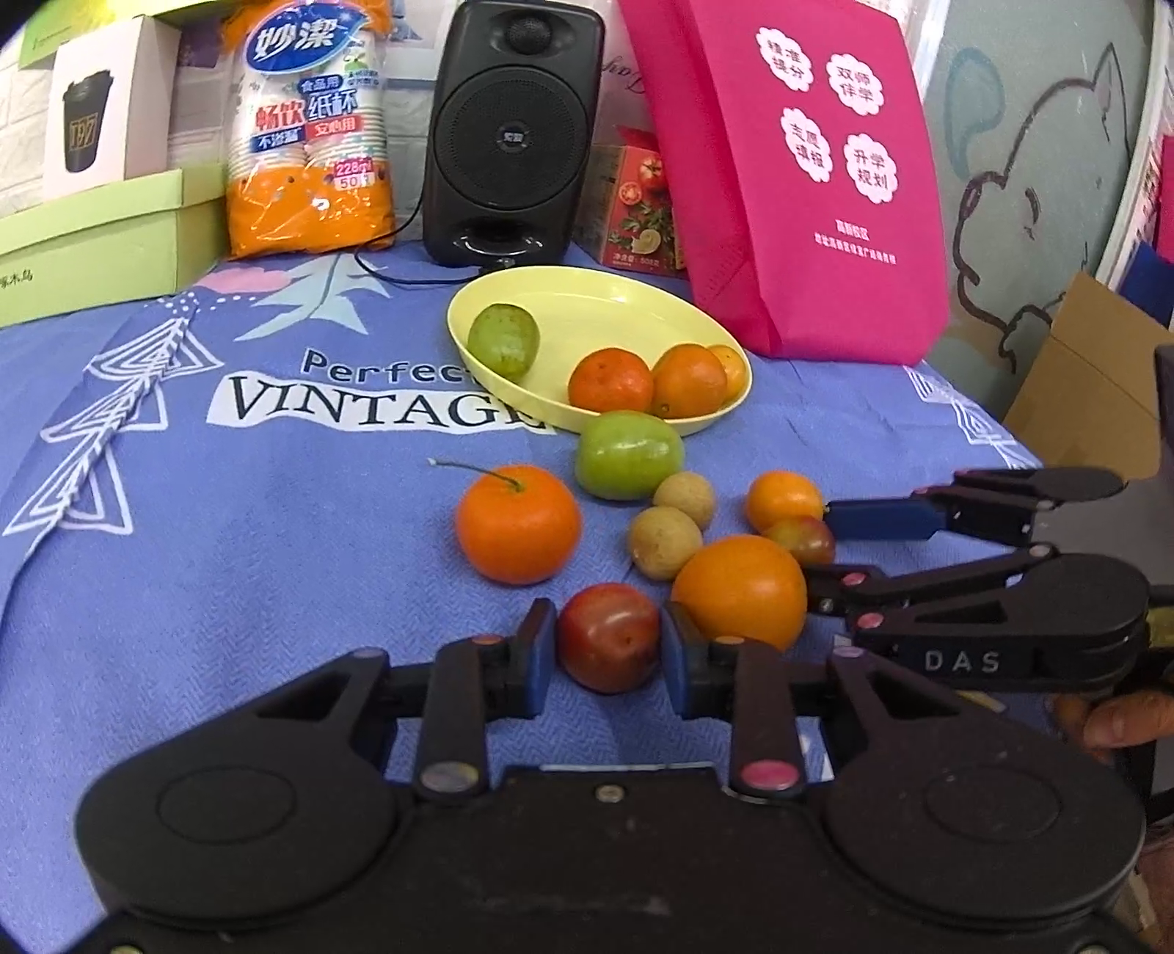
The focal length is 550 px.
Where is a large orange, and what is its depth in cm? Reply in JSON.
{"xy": [743, 588], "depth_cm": 15.5}
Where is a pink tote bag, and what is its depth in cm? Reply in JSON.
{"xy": [789, 120], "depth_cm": 36.5}
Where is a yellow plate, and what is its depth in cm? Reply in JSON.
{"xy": [585, 310], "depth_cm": 37.0}
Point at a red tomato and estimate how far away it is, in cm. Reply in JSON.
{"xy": [609, 627], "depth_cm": 13.9}
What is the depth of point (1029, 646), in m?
0.099
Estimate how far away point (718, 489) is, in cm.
24.9
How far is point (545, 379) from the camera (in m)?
0.286
